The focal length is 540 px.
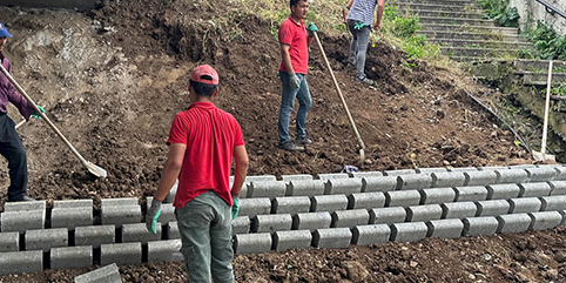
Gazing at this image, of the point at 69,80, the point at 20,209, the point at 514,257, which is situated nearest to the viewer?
the point at 20,209

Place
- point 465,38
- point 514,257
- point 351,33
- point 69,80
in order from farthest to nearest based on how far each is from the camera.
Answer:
point 465,38
point 351,33
point 69,80
point 514,257

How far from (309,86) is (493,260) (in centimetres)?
364

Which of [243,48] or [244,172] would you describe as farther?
[243,48]

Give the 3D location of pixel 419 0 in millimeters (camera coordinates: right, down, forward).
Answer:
(3113, -3219, 12525)

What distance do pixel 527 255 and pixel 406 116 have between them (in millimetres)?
2904

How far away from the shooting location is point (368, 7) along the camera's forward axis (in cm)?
826

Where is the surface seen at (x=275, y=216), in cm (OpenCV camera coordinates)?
(-7, 66, 475)

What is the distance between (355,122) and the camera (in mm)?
7312

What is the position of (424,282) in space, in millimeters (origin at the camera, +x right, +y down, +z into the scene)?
(1198, 1197, 4703)

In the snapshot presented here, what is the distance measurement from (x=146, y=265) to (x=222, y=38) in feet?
15.5

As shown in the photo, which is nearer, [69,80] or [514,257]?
[514,257]

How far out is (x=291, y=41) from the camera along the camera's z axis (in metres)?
5.93

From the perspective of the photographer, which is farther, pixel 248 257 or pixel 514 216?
pixel 514 216

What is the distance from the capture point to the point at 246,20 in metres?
8.70

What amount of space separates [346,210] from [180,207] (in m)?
1.94

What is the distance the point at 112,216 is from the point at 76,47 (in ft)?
14.1

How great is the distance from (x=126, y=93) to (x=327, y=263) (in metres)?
3.99

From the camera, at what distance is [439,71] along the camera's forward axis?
30.6 ft

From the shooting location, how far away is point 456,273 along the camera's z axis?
4.85m

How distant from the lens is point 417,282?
4.70m

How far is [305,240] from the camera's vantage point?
4.72 meters

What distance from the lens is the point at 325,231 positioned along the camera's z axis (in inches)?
189
